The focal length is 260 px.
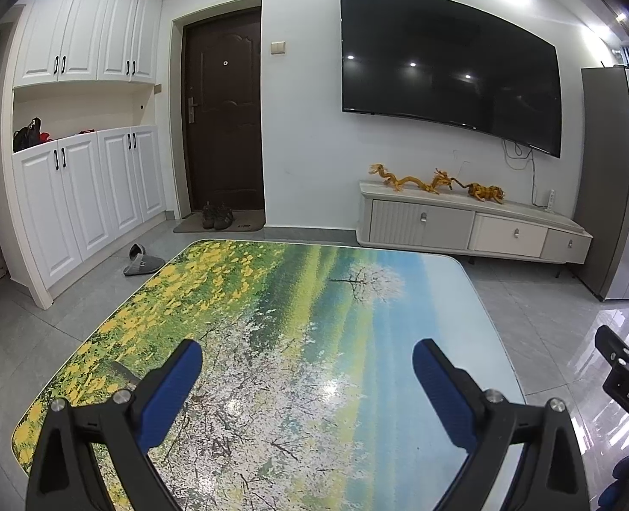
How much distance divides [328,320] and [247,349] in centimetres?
11.5

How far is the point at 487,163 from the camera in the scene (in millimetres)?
1350

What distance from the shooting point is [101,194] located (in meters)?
1.394

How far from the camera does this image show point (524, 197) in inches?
54.62

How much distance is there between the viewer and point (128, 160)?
161.5 cm

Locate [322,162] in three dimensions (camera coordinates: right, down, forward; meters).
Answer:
(0.051, -0.563, 1.518)

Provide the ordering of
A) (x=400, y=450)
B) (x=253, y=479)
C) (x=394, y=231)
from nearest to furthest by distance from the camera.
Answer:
(x=253, y=479)
(x=400, y=450)
(x=394, y=231)

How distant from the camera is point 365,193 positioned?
127.6 cm

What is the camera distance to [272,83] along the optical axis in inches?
52.50

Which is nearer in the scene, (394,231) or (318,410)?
(318,410)

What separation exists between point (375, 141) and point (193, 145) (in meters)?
1.729

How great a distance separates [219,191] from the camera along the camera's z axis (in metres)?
2.332

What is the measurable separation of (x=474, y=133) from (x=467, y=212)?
22.09 inches

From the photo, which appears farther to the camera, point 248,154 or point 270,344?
point 248,154

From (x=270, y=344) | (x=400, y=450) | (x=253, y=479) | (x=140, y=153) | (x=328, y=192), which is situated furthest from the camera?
(x=140, y=153)

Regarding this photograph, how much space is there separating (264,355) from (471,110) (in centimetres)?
165.5

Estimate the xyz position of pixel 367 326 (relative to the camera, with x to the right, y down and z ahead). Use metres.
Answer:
(0.069, 0.092, 0.331)

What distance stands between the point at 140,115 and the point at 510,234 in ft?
10.062

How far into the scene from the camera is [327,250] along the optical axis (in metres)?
0.533

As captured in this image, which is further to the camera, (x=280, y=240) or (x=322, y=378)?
(x=280, y=240)

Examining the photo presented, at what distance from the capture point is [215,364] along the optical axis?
0.268 m

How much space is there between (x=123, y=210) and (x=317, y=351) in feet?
6.869

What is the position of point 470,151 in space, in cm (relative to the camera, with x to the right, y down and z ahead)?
(97.4, -65.6, 133.9)
